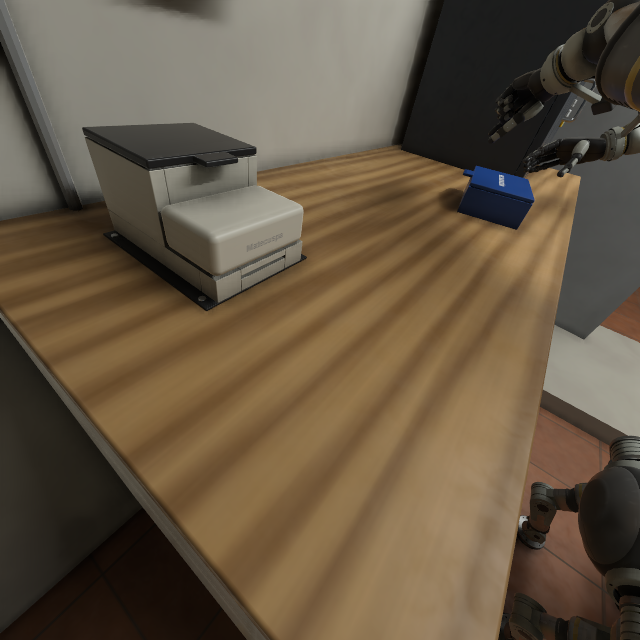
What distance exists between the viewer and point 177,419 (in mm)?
209

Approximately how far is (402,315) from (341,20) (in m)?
0.674

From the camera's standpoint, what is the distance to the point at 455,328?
333 mm

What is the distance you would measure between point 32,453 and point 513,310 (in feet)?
2.707

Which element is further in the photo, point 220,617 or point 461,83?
point 461,83

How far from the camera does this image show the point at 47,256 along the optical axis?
12.62 inches

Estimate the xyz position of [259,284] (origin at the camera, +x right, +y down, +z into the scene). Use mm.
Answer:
(-69, -40, 339)

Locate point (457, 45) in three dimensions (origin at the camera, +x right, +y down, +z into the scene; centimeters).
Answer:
(37.2, -74.3, 81.1)

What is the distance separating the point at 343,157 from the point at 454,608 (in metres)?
0.899

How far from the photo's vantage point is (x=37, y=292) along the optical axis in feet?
0.917

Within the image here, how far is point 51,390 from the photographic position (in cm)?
51.4

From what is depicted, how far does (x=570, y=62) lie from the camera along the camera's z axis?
17.23 inches

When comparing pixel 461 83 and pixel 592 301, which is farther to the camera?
pixel 592 301

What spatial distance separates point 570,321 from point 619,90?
6.041 feet

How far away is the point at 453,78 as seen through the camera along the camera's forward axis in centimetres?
84.8

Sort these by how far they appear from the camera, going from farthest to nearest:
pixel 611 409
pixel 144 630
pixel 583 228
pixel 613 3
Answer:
1. pixel 583 228
2. pixel 611 409
3. pixel 144 630
4. pixel 613 3

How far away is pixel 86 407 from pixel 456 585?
254 mm

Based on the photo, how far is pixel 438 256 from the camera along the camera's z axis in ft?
1.507

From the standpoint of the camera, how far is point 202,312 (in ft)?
0.959

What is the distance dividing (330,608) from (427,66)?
1179mm

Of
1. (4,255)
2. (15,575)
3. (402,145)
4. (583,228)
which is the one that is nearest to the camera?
(4,255)

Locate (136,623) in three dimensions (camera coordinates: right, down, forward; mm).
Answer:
(-460, 761, 750)

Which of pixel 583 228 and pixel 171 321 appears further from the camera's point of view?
pixel 583 228
